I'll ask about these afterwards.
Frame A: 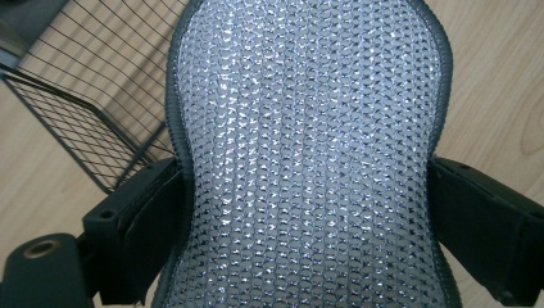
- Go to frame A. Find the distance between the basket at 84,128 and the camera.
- 24.5 centimeters
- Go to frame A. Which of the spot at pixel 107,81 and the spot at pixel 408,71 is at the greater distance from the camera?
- The spot at pixel 107,81
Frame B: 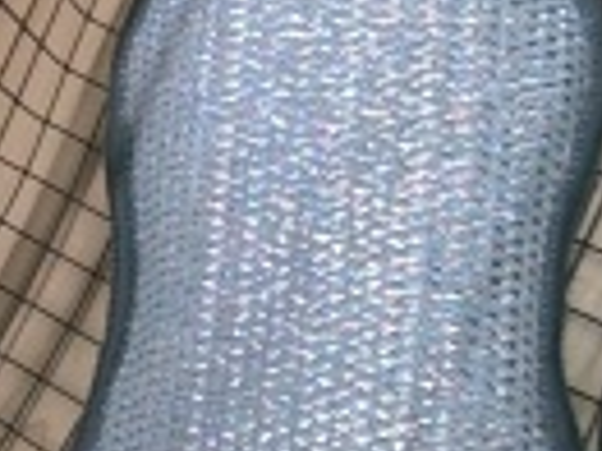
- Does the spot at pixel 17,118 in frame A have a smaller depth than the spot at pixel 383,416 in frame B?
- Nope
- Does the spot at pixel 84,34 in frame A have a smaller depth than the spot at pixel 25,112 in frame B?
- Nope
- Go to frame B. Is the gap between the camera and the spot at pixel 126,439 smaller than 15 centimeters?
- Nope
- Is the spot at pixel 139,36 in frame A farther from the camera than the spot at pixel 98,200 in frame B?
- Yep
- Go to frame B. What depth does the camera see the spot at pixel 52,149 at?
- 22.8 centimeters
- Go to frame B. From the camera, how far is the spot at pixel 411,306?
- 19.1 centimeters
